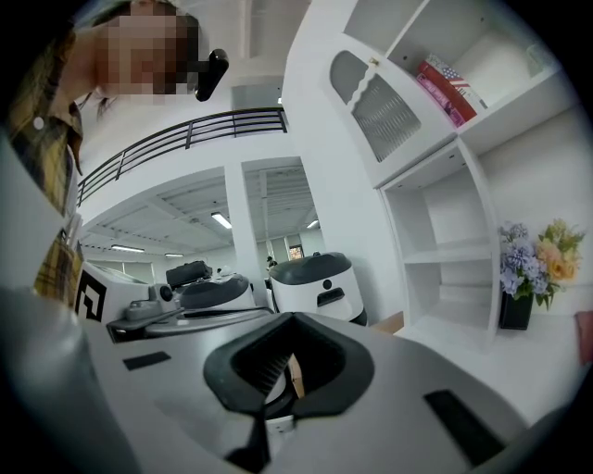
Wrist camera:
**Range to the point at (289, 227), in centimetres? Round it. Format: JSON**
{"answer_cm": 541}

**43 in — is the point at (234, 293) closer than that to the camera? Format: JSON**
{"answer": true}

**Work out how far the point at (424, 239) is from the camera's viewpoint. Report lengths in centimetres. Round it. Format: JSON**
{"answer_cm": 41}

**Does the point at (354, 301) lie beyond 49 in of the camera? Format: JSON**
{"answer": false}

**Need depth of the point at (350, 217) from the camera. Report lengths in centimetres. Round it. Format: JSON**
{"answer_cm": 101}

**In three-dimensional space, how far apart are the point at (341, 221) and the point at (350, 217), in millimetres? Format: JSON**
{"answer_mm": 143}

